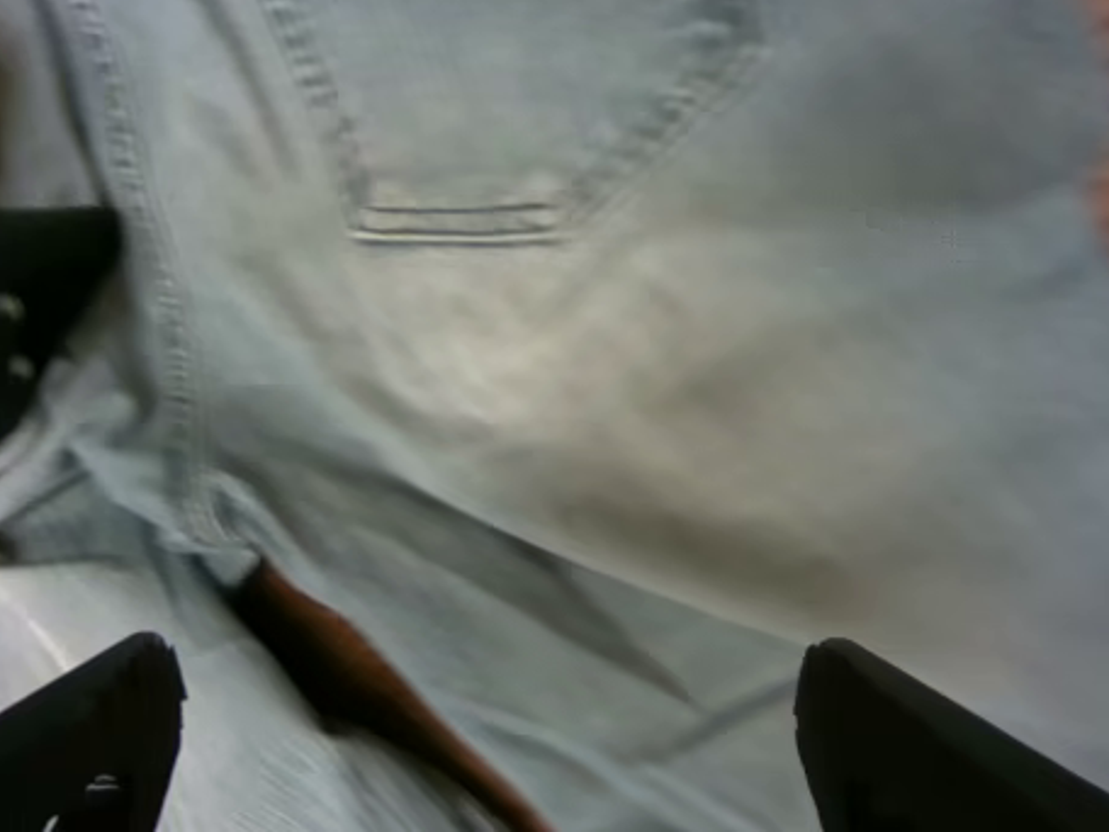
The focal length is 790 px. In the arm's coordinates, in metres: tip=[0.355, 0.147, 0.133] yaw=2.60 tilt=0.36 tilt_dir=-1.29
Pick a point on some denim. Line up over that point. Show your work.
Denim: at (616, 341)
Spot straight below the gripper: (621, 425)
Gap right in the picture ≈ -0.002 m
Gap up in the picture ≈ 0.025 m
Picture right, in the arm's axes = (cos(yaw), sin(yaw)) = (cos(2.60), sin(2.60)) = (-0.857, 0.516)
Picture up, in the arm's axes = (-sin(yaw), cos(yaw)) = (-0.516, -0.857)
Move = gap right × picture right + gap up × picture up = -0.002 × (-0.857, 0.516) + 0.025 × (-0.516, -0.857) = (-0.011, -0.022) m
Goal = tip + move = (0.355, 0.147) + (-0.011, -0.022) = (0.344, 0.125) m
Length of the move = √((-0.011)² + (-0.022)²) = 0.025 m
Already lined up (within 0.02 m)? 0.025 ≥ 0.02, so no
